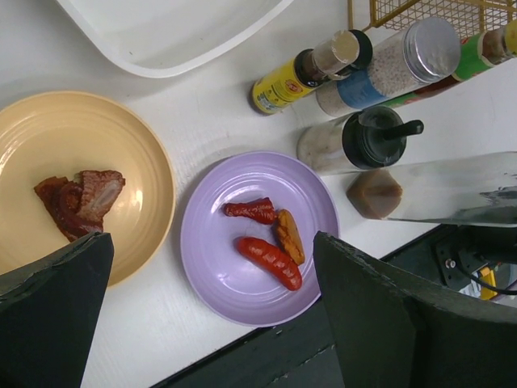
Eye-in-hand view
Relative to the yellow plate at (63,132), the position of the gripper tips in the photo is lower.
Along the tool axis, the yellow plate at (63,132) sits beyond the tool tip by 7.7 inches.
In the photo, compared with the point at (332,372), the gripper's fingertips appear higher.
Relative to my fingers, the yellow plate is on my left.
